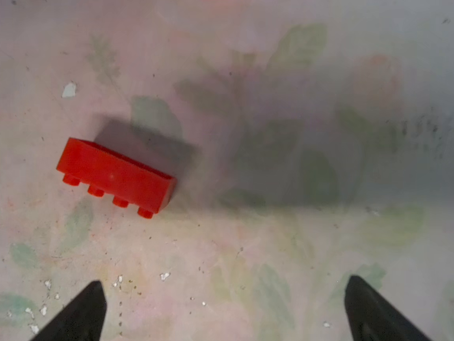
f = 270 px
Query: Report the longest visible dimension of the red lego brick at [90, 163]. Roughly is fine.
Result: 6 centimetres.
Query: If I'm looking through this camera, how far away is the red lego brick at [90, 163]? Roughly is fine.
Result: 15 centimetres.
